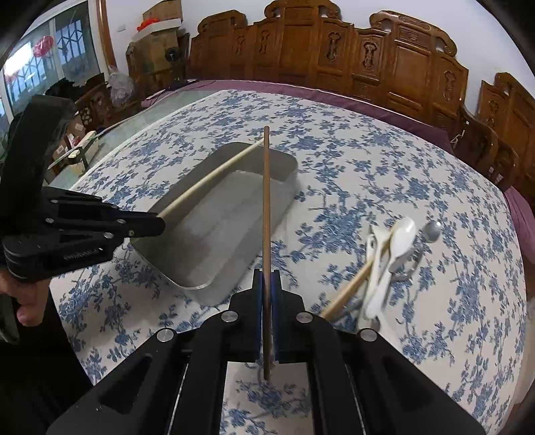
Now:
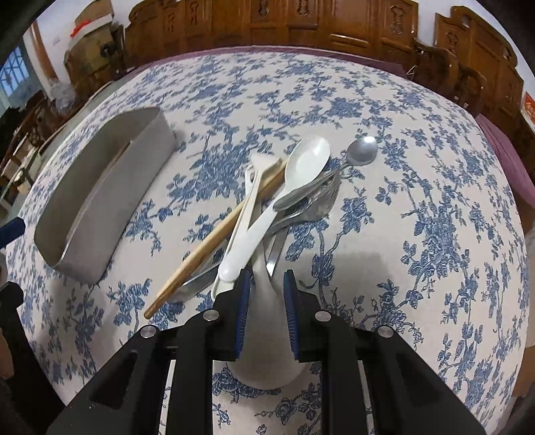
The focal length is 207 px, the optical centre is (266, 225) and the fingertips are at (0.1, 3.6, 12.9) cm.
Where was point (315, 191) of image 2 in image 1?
[406, 260]
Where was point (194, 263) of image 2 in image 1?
[341, 303]
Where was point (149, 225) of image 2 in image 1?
[283, 263]
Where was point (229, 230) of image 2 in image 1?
[361, 281]
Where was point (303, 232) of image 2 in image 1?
[398, 287]
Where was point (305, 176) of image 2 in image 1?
[401, 248]
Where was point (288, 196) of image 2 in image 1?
[395, 263]
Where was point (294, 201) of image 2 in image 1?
[397, 267]
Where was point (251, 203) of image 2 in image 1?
[376, 265]
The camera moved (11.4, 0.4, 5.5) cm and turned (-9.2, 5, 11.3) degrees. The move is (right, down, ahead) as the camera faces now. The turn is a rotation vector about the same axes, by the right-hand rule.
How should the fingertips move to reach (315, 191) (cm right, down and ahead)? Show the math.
Match in image 1: (406, 260)
Lens distortion: too large to triangulate
Depth by eye ≈ 16.3 cm
Right of the camera ≈ 4.0 cm
Down from the camera ≈ -2.8 cm
Offset = (right, down, depth) - fingertips = (4.0, -2.8, 16.3) - (0.1, 3.6, 12.9) = (3.9, -6.4, 3.4) cm
Between the fingers? no
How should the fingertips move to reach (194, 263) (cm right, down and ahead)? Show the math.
Match in image 1: (341, 303)
Lens distortion: too large to triangulate
Depth by eye ≈ 13.5 cm
Right of the camera ≈ -5.0 cm
Down from the camera ≈ 2.6 cm
Offset = (right, down, depth) - fingertips = (-5.0, 2.6, 13.5) - (0.1, 3.6, 12.9) = (-5.1, -1.0, 0.6) cm
Between the fingers? no
